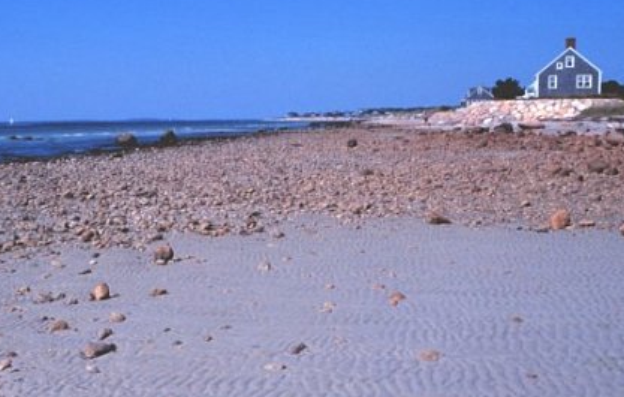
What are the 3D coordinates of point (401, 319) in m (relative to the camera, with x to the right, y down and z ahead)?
(0.83, 1.13, 7.39)

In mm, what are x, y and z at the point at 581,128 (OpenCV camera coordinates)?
(13719, -3586, 41580)

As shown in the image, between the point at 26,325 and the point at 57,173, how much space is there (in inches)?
805

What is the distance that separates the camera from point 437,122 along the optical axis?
70.6m

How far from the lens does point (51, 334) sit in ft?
22.9

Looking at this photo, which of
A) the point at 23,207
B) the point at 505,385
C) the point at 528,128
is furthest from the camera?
the point at 528,128

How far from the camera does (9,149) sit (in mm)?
49246

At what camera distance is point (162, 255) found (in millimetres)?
10293

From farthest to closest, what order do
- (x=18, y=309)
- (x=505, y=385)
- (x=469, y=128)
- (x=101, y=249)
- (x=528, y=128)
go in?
1. (x=469, y=128)
2. (x=528, y=128)
3. (x=101, y=249)
4. (x=18, y=309)
5. (x=505, y=385)

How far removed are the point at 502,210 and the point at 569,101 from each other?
47.9 meters

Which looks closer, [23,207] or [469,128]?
[23,207]

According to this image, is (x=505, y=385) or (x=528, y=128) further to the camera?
(x=528, y=128)

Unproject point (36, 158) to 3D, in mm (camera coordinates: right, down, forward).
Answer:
(-13162, -1941, 36963)

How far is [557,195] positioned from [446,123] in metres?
49.7

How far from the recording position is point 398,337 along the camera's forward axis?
6.81 metres

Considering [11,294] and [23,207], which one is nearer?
[11,294]

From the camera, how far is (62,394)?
5552 millimetres

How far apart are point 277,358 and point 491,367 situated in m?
1.63

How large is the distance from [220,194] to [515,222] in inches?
293

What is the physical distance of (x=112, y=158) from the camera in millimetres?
35022

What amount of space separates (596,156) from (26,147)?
3834cm

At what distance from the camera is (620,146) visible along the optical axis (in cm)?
2628

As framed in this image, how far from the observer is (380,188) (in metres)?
18.3
